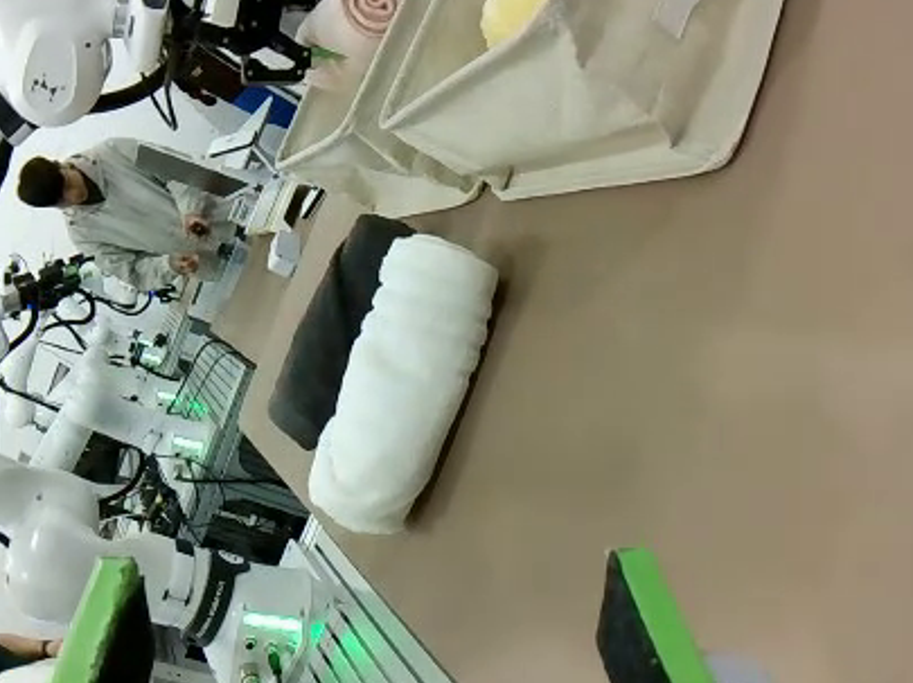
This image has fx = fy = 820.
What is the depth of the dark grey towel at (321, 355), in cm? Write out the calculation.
Actual size ≈ 21.0 cm
Edge pixels: (287, 433), (382, 219)
Size in pixels = √((382 - 287)² + (433 - 219)²) = 234 px
Distance = focal length × actual size / size in pixels = 820 × 21.0 / 234 = 73.6 cm
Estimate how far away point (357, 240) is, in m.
0.733
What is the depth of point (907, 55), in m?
0.304
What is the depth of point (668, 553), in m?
0.348
